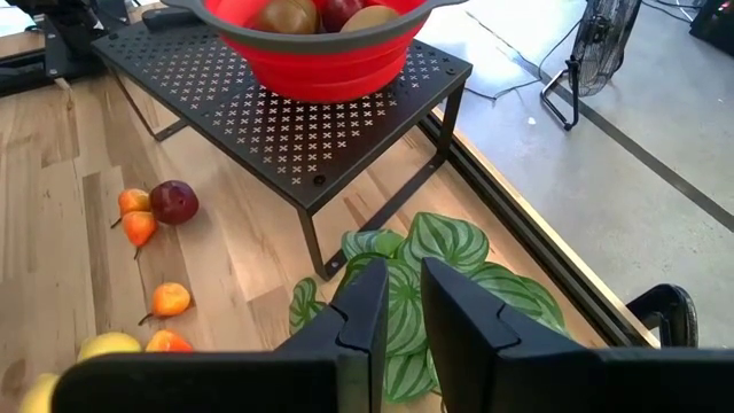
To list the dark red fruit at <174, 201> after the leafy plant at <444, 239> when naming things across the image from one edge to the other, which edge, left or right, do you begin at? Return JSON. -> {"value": "right"}
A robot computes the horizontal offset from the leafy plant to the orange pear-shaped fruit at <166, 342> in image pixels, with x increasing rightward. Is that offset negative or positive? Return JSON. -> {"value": "negative"}
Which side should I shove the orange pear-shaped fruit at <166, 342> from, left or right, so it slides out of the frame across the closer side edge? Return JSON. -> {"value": "right"}
